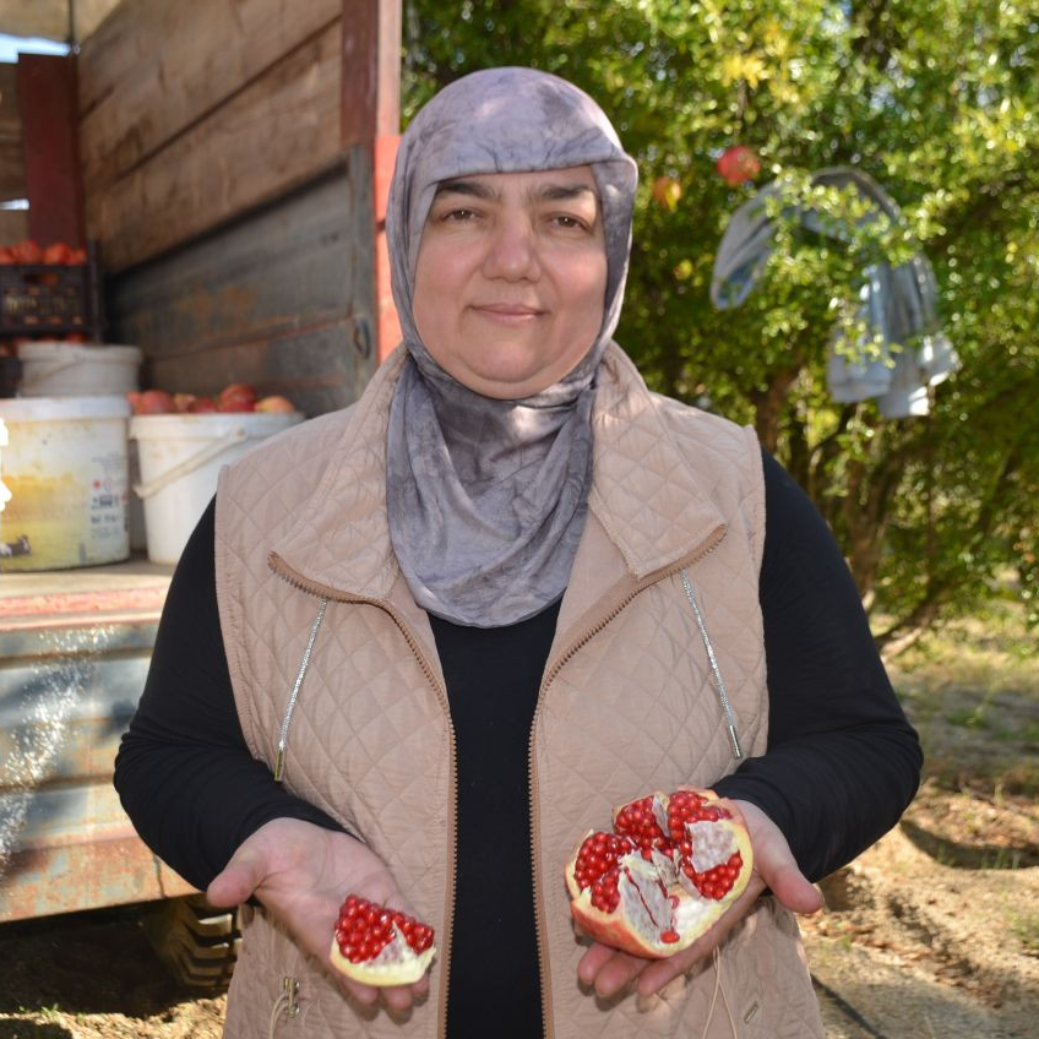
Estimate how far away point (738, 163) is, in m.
4.984
